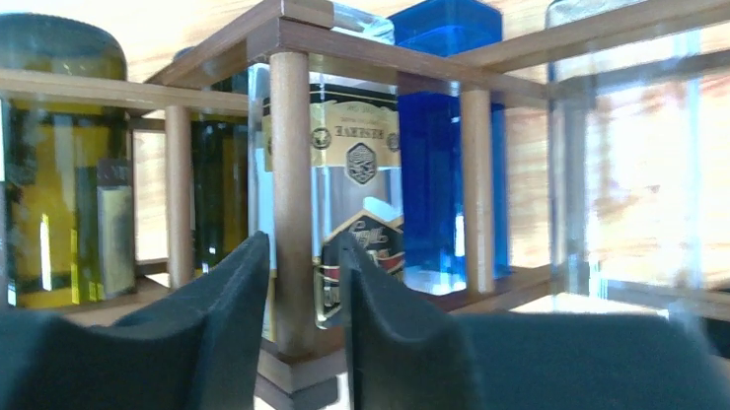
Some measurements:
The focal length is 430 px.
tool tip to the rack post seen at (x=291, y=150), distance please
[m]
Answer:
0.034 meters
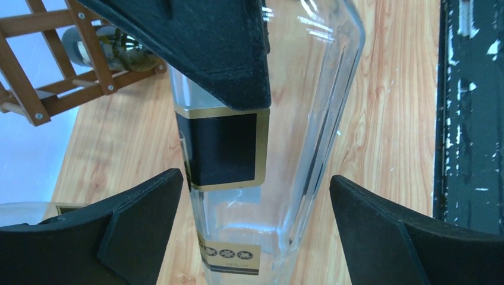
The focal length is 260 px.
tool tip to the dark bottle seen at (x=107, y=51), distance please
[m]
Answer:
0.388 meters
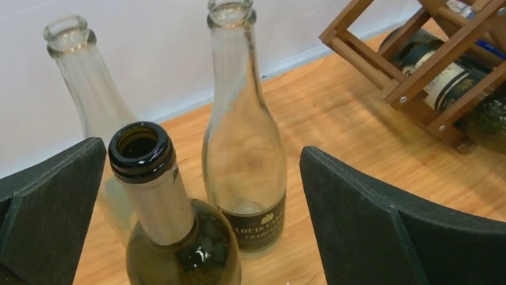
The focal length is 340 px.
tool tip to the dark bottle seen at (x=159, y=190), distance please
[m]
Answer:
0.028 meters
